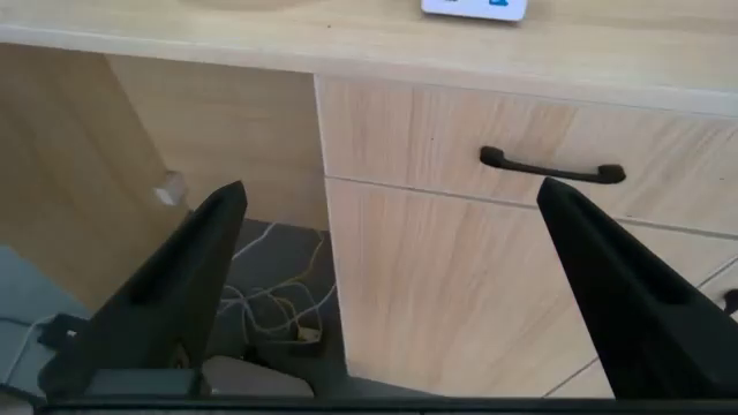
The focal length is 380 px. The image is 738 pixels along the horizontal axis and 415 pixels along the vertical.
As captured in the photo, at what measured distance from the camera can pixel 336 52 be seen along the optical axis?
32.1 centimetres

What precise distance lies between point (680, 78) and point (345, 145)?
299 mm

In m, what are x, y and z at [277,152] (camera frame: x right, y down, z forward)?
(-0.251, -0.153, 1.062)

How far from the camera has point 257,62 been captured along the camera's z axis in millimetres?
331

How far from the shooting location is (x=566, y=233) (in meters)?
0.109

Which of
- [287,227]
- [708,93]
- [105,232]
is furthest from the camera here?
[287,227]

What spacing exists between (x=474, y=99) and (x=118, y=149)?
3.596 feet

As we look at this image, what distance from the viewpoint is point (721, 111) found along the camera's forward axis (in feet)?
1.005

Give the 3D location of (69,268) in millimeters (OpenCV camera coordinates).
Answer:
(-783, 161, 988)

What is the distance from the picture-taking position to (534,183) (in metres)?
0.405

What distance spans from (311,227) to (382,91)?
100.5cm

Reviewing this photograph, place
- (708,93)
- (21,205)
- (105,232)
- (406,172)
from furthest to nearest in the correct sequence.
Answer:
1. (105,232)
2. (21,205)
3. (406,172)
4. (708,93)

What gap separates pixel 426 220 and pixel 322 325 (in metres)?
0.759

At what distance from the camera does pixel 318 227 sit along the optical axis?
1.295 meters

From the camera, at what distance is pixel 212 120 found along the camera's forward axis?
101.7cm

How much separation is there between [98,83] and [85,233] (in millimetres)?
401

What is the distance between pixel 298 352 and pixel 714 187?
1.027 metres

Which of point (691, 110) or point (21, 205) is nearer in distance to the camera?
point (691, 110)

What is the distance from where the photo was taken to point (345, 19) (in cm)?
35.0

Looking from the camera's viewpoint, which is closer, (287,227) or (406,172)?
(406,172)

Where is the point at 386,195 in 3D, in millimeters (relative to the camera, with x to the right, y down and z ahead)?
(25, -15, 466)

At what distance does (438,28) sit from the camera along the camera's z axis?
1.122 ft
